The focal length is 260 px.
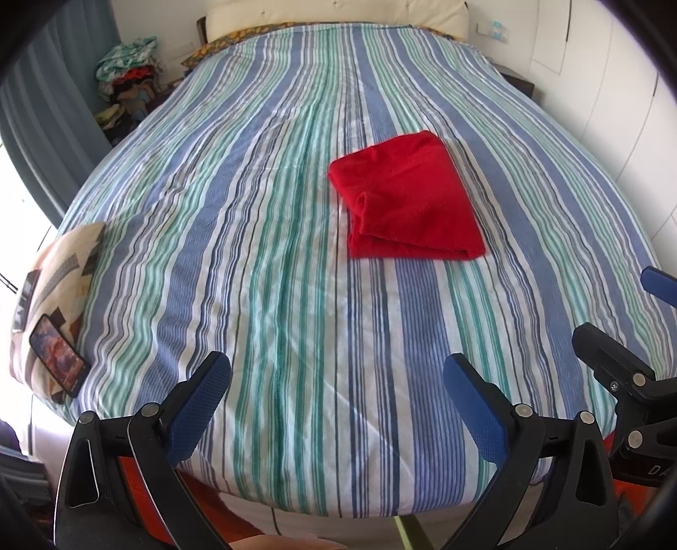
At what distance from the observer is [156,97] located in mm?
1266

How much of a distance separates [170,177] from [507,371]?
70.8cm

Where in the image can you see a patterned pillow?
[59,288]

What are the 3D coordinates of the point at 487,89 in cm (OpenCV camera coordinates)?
(61.6, -77.7, 71.1)

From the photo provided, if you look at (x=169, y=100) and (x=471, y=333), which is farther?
(x=169, y=100)

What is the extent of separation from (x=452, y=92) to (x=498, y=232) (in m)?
0.676

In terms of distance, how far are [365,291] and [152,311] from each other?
0.300 m

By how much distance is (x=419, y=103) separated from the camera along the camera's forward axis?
0.593 metres

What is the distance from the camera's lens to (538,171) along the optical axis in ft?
1.362

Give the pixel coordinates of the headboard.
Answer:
(338, 15)

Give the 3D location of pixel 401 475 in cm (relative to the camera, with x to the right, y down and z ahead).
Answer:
(6.3, 18.5, 19.3)

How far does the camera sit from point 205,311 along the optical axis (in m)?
0.304

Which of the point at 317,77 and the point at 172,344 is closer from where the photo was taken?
the point at 172,344

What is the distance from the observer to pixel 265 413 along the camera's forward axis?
0.235 meters

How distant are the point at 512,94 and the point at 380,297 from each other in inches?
44.35

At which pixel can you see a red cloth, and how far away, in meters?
(408, 198), 0.344 meters

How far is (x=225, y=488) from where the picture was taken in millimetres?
190

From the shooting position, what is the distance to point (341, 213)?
14.61 inches

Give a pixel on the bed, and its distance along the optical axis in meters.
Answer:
(271, 236), 0.355 meters

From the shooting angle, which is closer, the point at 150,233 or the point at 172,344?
the point at 172,344

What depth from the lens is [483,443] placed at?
0.212ft

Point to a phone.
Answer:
(59, 360)
